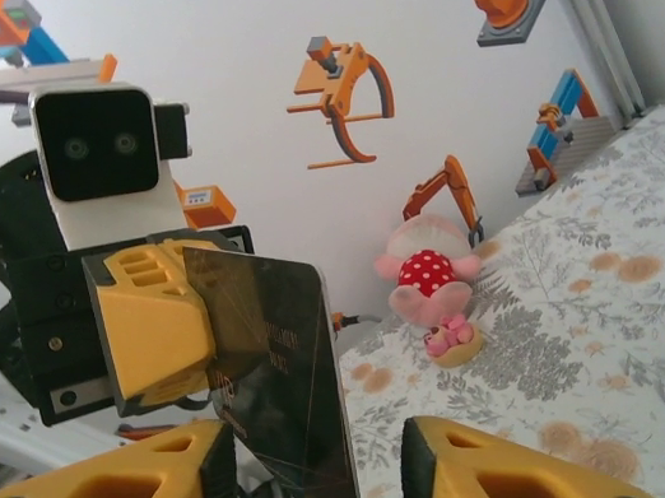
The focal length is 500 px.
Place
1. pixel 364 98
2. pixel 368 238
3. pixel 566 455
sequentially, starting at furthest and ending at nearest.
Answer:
pixel 368 238, pixel 364 98, pixel 566 455

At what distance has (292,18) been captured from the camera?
0.666 metres

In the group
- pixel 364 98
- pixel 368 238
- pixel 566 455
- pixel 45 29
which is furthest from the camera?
pixel 368 238

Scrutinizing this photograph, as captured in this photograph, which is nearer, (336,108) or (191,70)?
(191,70)

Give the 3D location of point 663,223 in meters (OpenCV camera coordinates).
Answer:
(0.349, -0.027, 0.538)

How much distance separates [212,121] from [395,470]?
0.484m

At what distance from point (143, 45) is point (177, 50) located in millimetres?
42

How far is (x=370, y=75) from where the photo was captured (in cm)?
71.0

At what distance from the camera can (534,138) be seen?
2.615 ft

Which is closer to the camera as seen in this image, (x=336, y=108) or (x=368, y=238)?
(x=336, y=108)

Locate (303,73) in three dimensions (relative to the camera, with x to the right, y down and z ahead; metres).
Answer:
(-0.039, -0.239, 0.687)

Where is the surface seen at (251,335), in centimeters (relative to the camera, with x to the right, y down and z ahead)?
(-1.8, 1.9, 11.1)

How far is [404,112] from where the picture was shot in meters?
0.735

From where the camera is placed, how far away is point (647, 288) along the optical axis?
48.0cm

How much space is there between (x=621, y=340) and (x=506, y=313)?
0.136 meters

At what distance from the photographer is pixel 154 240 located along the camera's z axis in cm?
19.5

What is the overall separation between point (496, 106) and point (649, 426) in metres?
0.524

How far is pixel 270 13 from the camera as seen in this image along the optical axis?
65.8cm

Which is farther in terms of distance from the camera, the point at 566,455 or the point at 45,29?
the point at 45,29

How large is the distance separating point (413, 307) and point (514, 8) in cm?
46.8

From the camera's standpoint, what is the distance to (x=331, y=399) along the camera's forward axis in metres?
0.085

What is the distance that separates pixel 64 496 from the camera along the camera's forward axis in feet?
0.205

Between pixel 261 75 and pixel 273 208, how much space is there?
180mm
